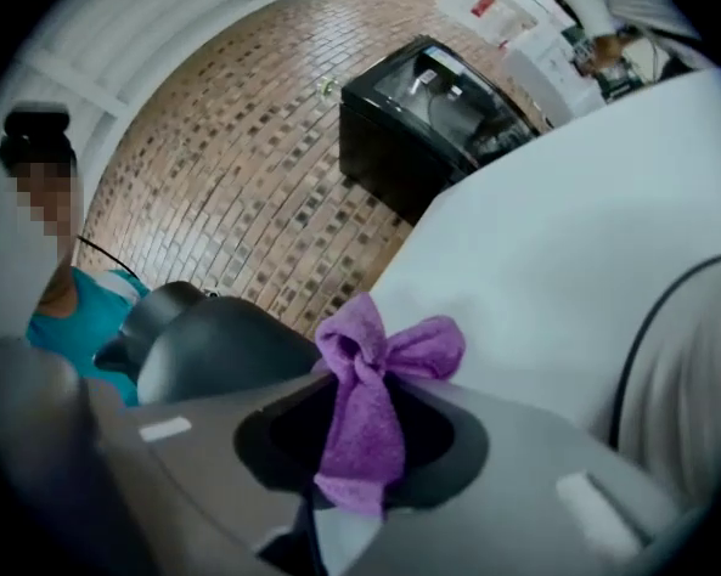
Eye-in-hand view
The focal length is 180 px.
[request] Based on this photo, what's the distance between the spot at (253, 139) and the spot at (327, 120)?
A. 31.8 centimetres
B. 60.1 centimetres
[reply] A
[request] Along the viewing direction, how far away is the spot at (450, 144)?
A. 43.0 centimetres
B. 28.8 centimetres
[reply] B
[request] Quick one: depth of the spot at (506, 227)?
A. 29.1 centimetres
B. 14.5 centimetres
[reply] B
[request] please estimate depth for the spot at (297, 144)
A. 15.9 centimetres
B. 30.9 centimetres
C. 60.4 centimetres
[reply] C
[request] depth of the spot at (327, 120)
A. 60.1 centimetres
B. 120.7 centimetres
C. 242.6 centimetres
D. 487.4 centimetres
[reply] A
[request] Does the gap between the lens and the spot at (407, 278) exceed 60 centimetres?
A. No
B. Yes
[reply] A
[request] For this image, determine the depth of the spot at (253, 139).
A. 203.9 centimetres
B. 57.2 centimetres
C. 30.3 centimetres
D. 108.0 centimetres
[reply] B
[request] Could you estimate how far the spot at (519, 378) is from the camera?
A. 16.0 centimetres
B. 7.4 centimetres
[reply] B
